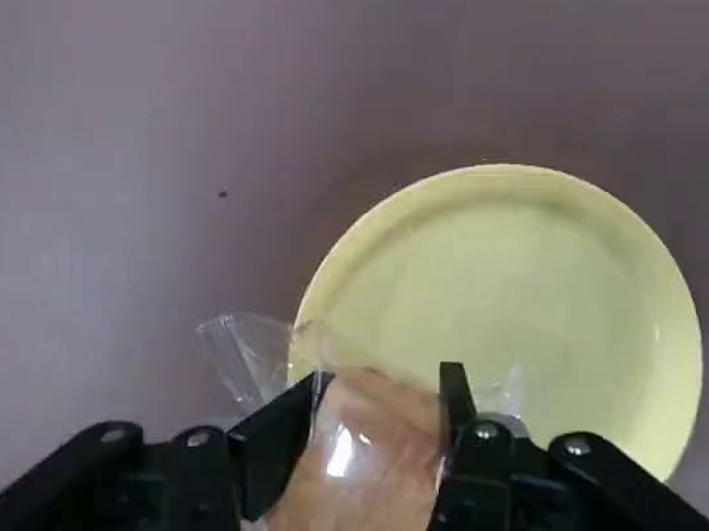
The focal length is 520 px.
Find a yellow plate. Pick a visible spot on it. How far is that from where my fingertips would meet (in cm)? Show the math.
Where the fingertips would meet: pixel (387, 387), depth ≈ 15.6 cm
Yellow plate: pixel (489, 266), depth ≈ 23.8 cm
Forward = object depth − fingertip depth = 23.8 − 15.6 = 8.2 cm
Right of the fingertips ≈ 4.3 cm
Down from the fingertips ≈ -2.9 cm
Straight-line distance = √(forward² + right² + down²) = √(8.2² + 4.3² + (-2.9)²) = 9.7 cm
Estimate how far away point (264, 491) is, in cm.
8.1
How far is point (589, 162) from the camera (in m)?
0.24
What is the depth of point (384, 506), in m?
0.14
